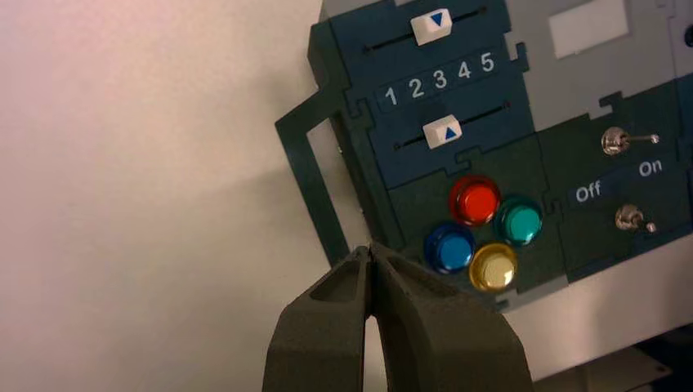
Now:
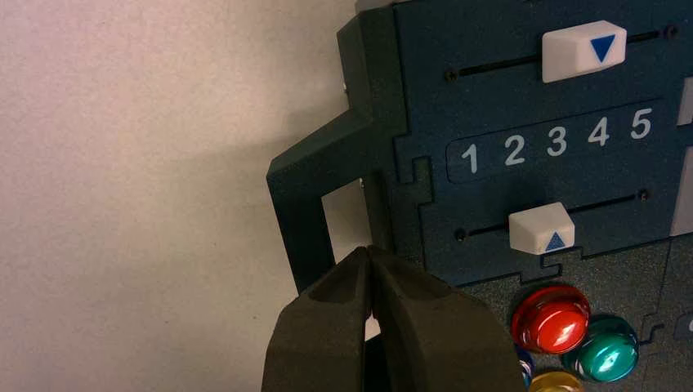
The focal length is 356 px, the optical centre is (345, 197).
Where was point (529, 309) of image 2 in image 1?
[458, 194]
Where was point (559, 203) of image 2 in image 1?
[451, 115]
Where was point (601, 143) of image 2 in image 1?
[467, 76]
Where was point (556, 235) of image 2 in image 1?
[449, 128]
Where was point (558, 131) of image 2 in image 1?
[438, 72]
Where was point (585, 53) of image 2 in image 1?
[430, 24]
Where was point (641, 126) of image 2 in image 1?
[488, 63]
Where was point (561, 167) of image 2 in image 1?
[448, 95]
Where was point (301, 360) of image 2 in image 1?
on the gripper
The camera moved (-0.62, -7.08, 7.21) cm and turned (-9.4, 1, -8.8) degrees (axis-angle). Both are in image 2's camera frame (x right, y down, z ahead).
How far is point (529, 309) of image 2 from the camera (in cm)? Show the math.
In image 1: (458, 194)
Lens distortion: small
Without the rotation = (458, 194) rotated by (9.4, -1, 8.8) degrees = (456, 152)
Shift in y = 152 - 309 = -157 px
Pixels from centre = 152 - 197 = -45 px
Depth = (focal length × move down - pixels from centre × move ahead) / shift = (356 × (-7.08) - (-45) × 7.21) / (-157) = (-2520.48 - (-324.45)) / (-157) = -2196.03 / (-157) = 14.0 cm
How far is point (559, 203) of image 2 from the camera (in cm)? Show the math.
In image 1: (451, 115)
Lens distortion: small
Without the rotation = (451, 115) rotated by (9.4, -1, 8.8) degrees = (466, 69)
Shift in y = 69 - 203 = -134 px
Pixels from centre = 69 - 197 = -128 px
Depth = (focal length × move down - pixels from centre × move ahead) / shift = (356 × (-7.08) - (-128) × 7.21) / (-134) = (-2520.48 - (-922.88)) / (-134) = -1597.6 / (-134) = 11.9 cm
